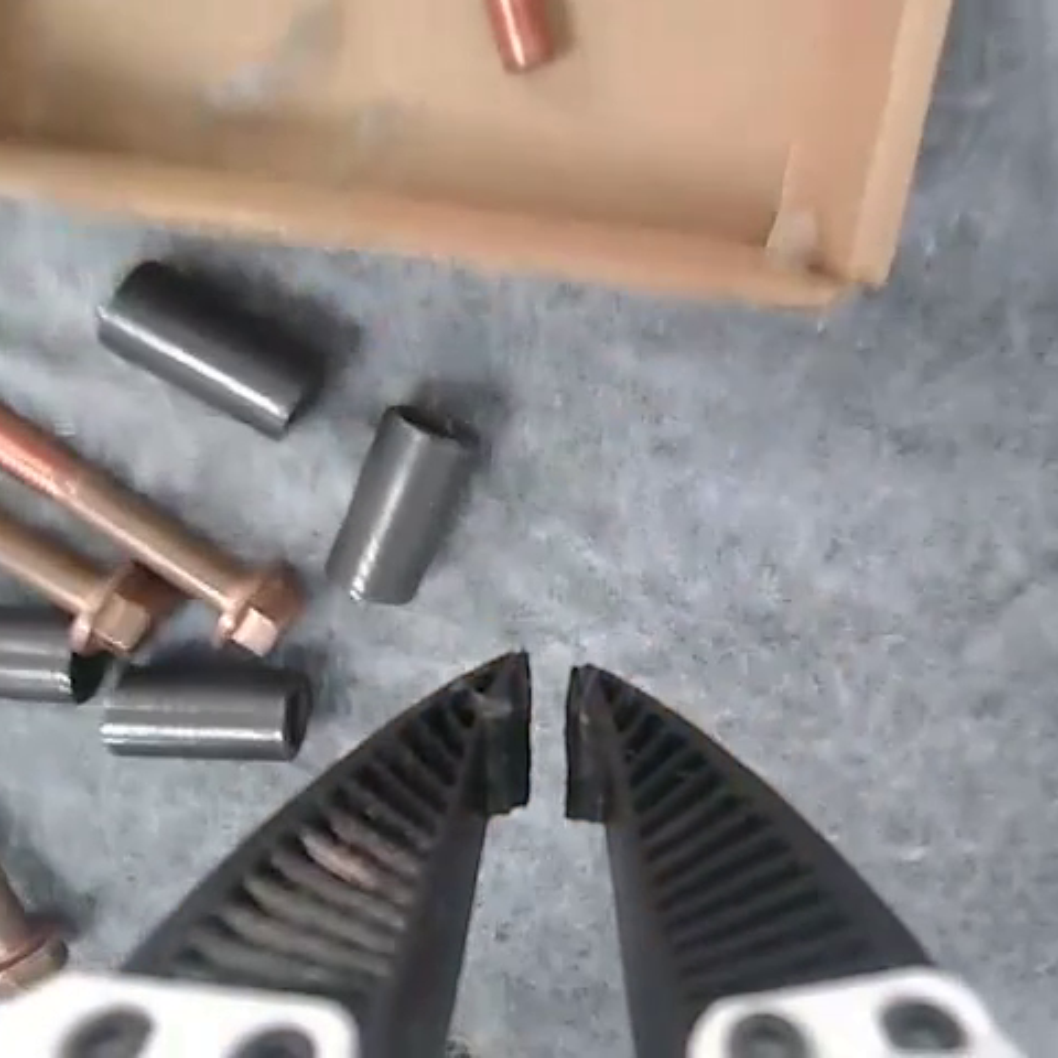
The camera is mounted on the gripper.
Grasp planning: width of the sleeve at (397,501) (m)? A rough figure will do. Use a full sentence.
From the image, the width of the sleeve at (397,501) is estimated at 0.02 metres.

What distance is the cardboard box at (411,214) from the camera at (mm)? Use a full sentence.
The camera sees the cardboard box at (411,214) at a depth of 158 millimetres.

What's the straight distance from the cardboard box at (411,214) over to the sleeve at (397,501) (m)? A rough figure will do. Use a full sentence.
The cardboard box at (411,214) and the sleeve at (397,501) sit about 0.05 metres from each other.

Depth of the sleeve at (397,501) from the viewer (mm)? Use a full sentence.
The distance between the lens and the sleeve at (397,501) is 174 millimetres.

